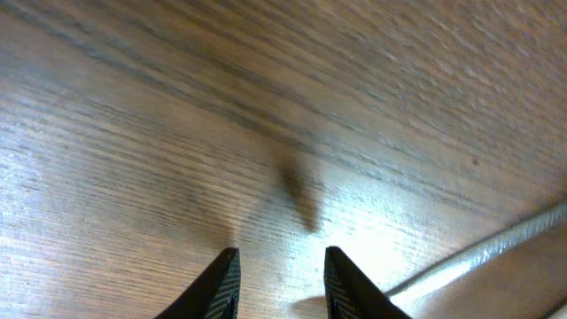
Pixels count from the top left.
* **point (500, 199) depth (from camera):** 4 inches
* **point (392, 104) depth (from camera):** 3 inches
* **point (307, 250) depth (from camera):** 4 inches
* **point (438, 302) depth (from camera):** 5 inches
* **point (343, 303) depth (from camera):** 3 inches
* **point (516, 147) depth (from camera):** 4 inches
